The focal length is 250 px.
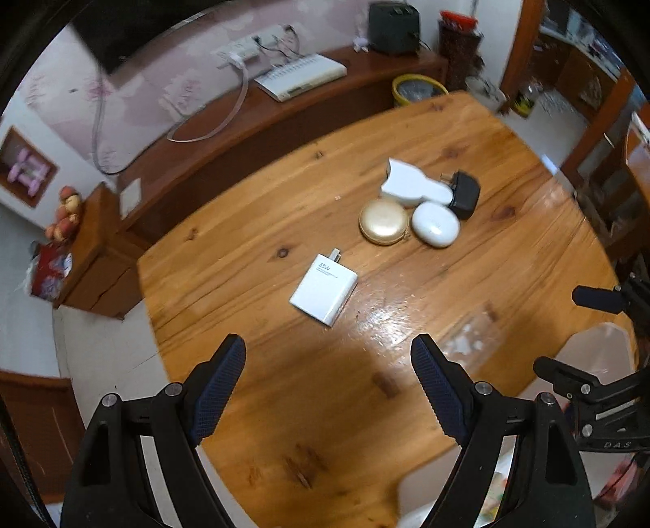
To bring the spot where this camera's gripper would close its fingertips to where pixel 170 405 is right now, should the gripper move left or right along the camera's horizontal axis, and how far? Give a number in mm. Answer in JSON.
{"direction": "left", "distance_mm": 53}

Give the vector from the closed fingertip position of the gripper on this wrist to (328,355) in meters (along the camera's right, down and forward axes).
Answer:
(0.002, 0.049, 0.108)

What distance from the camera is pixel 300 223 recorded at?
286mm

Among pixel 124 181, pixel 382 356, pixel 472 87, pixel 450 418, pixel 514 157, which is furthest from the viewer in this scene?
pixel 472 87

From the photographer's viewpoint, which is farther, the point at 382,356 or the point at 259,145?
the point at 259,145

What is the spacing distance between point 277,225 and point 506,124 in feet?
5.59

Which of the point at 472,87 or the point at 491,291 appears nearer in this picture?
the point at 491,291

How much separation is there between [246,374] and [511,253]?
13.26 inches

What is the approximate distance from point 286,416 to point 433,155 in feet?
1.20

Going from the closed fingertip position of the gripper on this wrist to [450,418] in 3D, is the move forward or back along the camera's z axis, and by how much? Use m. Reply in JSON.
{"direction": "back", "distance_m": 0.062}

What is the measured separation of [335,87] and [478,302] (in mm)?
935

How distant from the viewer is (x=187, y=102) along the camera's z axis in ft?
2.67

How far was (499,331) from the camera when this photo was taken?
0.721 ft

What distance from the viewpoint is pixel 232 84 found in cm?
86.3

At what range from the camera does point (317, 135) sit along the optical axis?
981mm

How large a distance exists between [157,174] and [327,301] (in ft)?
3.19

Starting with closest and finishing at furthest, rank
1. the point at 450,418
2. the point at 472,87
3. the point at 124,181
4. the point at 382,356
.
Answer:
the point at 450,418 → the point at 382,356 → the point at 124,181 → the point at 472,87

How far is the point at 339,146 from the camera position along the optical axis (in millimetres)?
315

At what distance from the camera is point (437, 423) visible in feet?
0.67

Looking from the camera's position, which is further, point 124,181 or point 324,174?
point 124,181

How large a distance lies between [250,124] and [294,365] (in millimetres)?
858

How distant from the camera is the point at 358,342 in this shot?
23.9 cm

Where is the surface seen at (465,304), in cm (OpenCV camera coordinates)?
(14.8, 3.4, 23.5)

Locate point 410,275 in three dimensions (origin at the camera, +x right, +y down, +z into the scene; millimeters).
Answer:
(88, 5, 252)

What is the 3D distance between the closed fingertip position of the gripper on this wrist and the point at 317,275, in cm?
11.1

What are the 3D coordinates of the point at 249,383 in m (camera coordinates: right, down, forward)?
(-0.082, 0.120, 0.239)

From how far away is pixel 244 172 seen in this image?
37.69 inches
